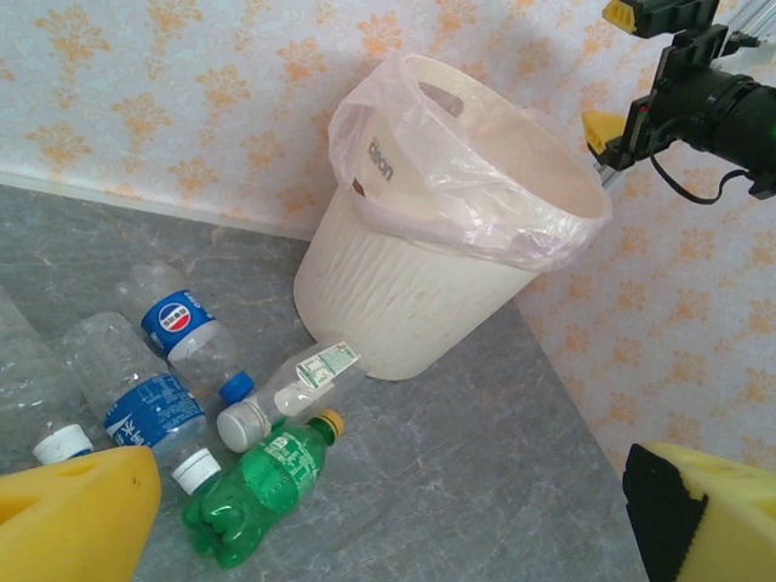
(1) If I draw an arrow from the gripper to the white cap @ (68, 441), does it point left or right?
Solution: left
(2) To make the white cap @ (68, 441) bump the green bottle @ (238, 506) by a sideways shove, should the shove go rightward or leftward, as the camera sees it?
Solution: rightward
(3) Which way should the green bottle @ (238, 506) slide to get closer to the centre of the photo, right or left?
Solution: right
